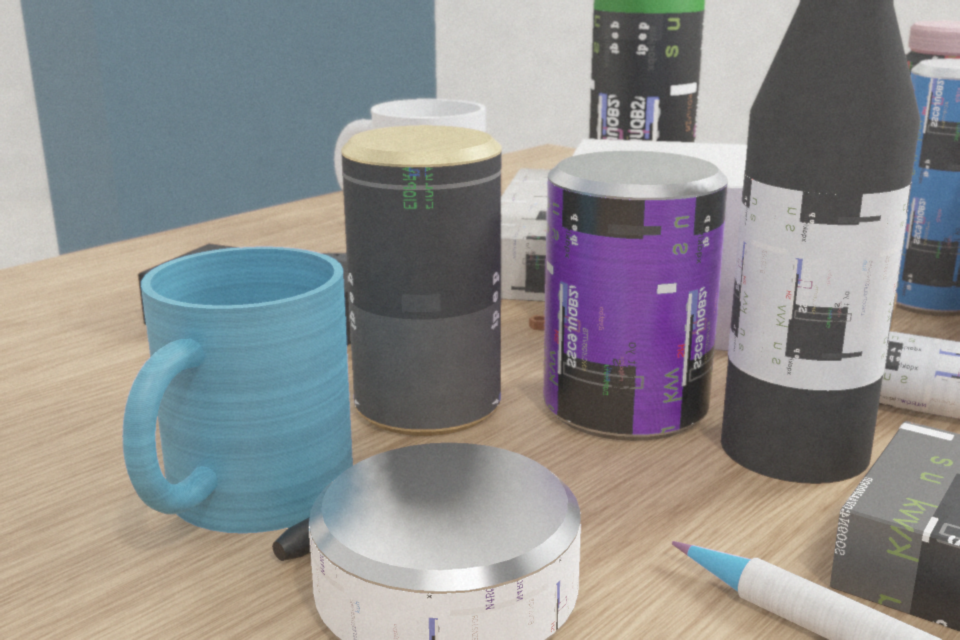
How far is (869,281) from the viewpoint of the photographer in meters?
0.376

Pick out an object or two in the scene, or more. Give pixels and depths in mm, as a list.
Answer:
- can (445,546): 301 mm

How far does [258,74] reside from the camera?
2.105 meters

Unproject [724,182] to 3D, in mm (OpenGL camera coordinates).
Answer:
(98, 55, -417)

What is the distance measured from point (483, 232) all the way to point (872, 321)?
0.499ft

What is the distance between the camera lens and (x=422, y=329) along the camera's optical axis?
422 mm

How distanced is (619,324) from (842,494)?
107 millimetres

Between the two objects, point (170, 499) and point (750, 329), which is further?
point (750, 329)

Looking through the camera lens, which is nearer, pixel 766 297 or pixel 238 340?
pixel 238 340

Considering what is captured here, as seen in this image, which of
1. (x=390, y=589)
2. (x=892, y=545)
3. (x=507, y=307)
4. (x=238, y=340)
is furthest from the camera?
(x=507, y=307)

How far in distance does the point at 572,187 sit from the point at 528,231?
0.628ft

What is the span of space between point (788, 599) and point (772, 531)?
56mm

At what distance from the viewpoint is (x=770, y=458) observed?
1.332 ft

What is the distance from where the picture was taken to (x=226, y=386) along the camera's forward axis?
352mm

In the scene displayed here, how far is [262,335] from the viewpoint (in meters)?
0.348

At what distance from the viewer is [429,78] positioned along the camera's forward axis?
8.059 ft

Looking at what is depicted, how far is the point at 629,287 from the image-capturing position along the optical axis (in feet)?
1.346

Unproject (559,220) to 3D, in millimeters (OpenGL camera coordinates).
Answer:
(32, 40, -421)
